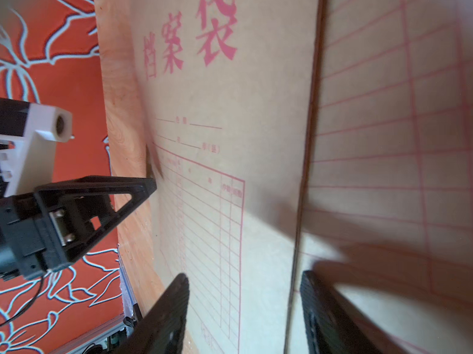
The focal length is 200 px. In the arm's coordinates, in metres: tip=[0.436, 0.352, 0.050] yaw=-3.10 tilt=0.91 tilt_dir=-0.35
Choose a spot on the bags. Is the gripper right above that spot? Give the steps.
Bags: pixel (294, 273)
Where the gripper would land: (273, 267)
Error right in the image ≈ 0.012 m
Error up in the image ≈ 0.002 m
Image right, in the arm's axes = (cos(yaw), sin(yaw)) = (cos(-3.10), sin(-3.10)) = (-0.999, -0.042)
Image up, in the arm's axes = (-sin(yaw), cos(yaw)) = (0.042, -0.999)
Move = error right * image right + error up * image up = 0.012 * (-0.999, -0.042) + 0.002 * (0.042, -0.999) = (-0.012, -0.003) m
Goal = tip + move = (0.436, 0.352) + (-0.012, -0.003) = (0.424, 0.349) m
Length of the move = sqrt((-0.012)^2 + (-0.003)^2) = 0.012 m
Lined up (within 0.02 m)? 0.012 < 0.02, so yes
